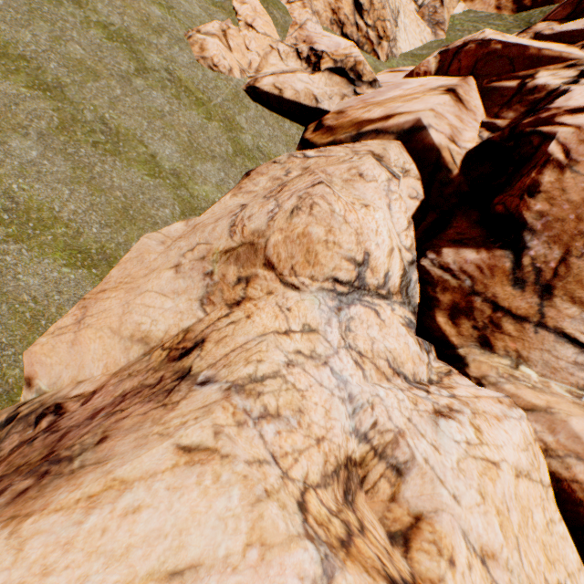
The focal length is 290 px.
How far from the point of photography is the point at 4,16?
25.1 ft

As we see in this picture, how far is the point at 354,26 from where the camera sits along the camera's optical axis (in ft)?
50.9

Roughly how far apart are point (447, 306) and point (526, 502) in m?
3.54

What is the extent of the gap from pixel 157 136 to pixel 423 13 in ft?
73.9

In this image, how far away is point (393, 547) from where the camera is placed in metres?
3.16

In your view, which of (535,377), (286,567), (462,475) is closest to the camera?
(286,567)

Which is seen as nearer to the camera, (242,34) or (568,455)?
(568,455)

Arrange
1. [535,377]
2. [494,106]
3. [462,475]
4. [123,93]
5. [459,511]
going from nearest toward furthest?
[459,511], [462,475], [535,377], [123,93], [494,106]

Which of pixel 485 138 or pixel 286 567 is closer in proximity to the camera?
pixel 286 567

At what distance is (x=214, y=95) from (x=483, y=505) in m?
12.2

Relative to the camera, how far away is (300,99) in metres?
10.6

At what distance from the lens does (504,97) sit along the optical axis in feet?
32.6

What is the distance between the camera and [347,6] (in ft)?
49.8

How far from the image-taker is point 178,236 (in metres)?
7.41

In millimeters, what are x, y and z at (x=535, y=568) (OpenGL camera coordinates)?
(3055, -3467, -3668)

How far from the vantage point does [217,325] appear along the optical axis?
205 inches

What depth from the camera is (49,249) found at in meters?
6.36

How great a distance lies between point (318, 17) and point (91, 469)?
18964 mm

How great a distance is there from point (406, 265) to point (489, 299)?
6.03 ft

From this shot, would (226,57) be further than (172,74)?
Yes

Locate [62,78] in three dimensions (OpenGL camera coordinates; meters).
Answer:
(-6.08, 5.67, -7.74)

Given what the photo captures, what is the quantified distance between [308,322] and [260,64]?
11.3 m

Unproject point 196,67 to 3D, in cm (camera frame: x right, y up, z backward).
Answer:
(-320, 756, -981)
